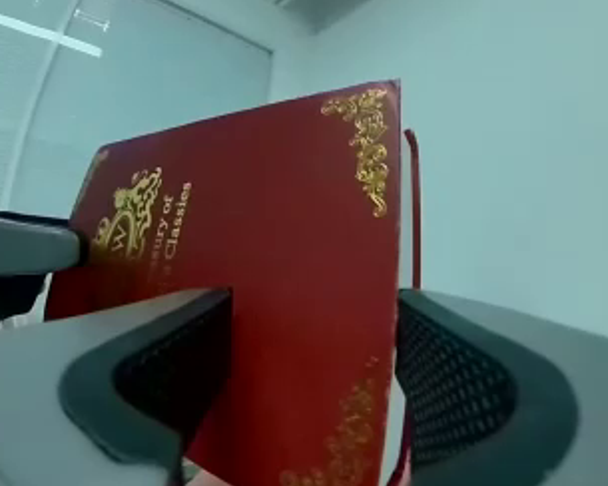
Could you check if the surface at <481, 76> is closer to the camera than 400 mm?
no

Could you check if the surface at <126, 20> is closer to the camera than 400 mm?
no

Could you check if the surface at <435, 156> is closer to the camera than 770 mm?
no

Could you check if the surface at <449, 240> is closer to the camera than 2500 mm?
yes

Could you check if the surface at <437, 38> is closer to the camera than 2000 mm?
yes

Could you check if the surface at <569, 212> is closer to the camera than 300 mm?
no

